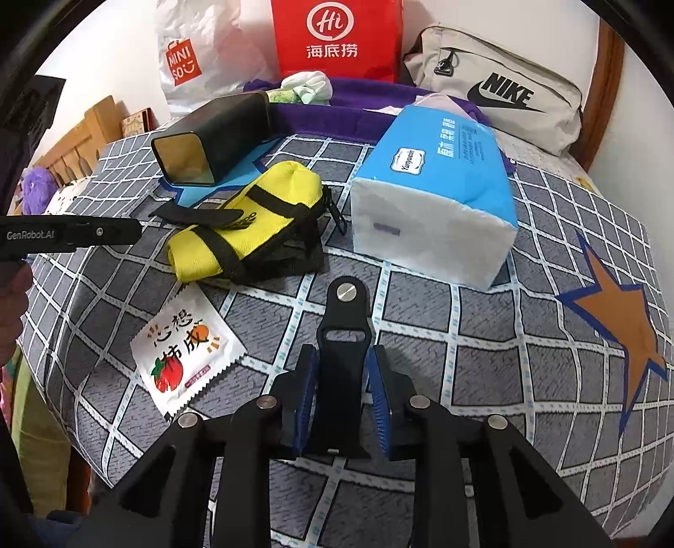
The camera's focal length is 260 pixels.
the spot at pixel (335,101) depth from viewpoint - 13.4in
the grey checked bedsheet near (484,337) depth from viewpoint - 4.9in
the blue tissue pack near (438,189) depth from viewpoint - 4.3in
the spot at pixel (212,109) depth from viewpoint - 7.7in
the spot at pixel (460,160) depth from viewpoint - 4.9in
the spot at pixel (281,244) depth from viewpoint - 5.4in
